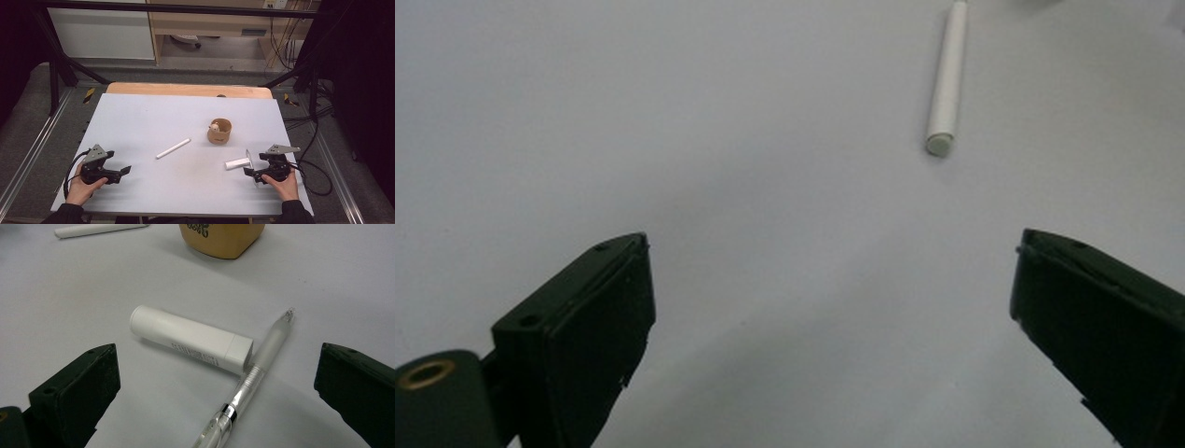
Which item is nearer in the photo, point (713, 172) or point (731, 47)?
point (713, 172)

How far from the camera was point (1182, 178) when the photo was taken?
189 mm

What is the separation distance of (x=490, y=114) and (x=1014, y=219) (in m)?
0.243

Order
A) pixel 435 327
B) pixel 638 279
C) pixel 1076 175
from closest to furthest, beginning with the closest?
pixel 638 279 < pixel 435 327 < pixel 1076 175

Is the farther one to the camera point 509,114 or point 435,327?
point 509,114

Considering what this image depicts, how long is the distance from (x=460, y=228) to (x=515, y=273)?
0.033 m

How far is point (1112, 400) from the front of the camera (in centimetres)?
6.6

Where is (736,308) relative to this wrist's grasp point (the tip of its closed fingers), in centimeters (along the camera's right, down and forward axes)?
(-2.8, 2.3, 2.7)

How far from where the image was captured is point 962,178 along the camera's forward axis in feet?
0.597

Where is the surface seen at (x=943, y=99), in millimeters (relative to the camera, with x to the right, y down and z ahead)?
(78, -62, 201)

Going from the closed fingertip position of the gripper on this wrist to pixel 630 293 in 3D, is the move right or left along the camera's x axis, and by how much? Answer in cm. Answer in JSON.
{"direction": "left", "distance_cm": 4.3}

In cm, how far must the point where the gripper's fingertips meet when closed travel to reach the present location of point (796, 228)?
4.9

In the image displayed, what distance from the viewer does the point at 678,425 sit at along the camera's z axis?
118 mm

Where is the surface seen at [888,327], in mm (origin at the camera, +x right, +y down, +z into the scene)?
(34, 36, 139)

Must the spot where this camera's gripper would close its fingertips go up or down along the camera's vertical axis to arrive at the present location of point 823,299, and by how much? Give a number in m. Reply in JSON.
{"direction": "down", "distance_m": 0.020}

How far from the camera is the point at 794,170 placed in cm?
17.9

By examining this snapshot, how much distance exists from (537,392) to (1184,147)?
285 millimetres

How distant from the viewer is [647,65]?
219 millimetres

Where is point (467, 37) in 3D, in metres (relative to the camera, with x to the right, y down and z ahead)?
(-0.181, -0.104, 0.225)

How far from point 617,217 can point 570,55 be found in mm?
121

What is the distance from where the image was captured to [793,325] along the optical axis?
5.42 inches

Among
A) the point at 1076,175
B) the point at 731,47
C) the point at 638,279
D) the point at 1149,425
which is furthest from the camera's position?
the point at 731,47

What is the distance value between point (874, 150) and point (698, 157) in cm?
8.2

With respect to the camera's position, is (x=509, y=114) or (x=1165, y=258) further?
(x=509, y=114)

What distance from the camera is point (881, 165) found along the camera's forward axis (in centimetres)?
18.4

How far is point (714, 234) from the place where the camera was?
0.516ft

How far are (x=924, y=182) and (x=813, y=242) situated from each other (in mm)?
61
